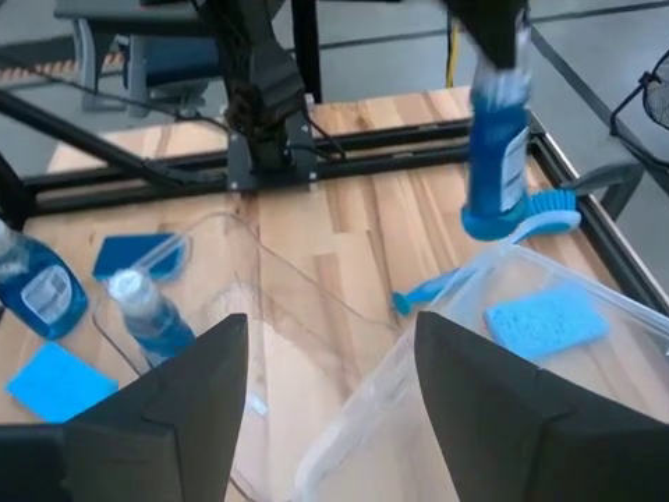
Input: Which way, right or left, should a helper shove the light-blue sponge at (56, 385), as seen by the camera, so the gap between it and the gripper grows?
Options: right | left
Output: left
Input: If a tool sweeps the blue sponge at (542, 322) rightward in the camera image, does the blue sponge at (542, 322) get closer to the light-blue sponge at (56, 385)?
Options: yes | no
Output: no
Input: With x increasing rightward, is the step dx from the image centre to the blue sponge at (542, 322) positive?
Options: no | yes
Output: yes
